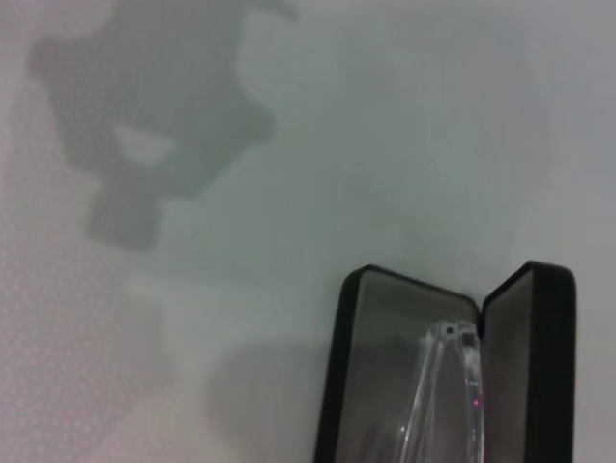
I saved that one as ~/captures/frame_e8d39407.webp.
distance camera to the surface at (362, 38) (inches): 12.1
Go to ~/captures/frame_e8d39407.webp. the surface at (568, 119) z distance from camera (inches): 14.2
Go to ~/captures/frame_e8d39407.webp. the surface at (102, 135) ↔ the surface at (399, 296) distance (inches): 5.5
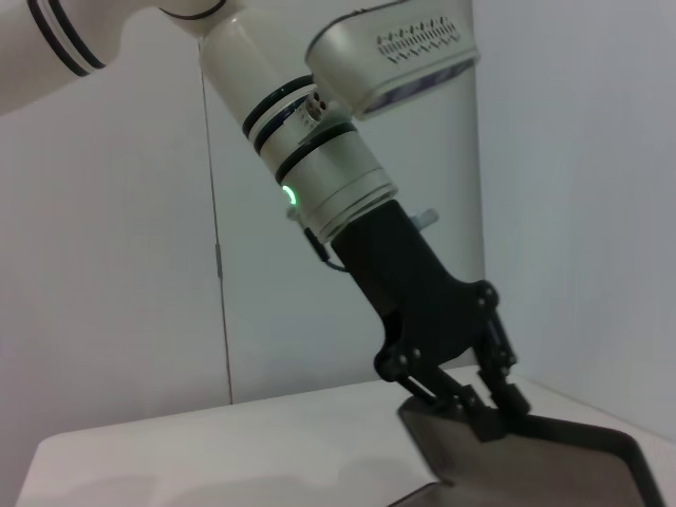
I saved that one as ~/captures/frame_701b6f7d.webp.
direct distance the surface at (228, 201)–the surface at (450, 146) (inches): 12.0
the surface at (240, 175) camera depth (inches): 30.9
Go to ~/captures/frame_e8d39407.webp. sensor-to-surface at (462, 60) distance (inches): 13.2
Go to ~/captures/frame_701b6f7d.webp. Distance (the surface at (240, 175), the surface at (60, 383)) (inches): 12.8
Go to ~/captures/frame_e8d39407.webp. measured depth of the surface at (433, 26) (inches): 13.1
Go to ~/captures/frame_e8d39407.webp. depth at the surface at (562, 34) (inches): 15.0
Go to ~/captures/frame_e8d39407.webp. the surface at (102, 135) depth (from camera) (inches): 9.1
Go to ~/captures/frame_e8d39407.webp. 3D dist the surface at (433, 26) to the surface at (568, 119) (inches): 4.1
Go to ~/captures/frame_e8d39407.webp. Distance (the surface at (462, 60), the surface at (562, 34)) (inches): 3.7
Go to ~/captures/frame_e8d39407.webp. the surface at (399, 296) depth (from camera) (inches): 10.1
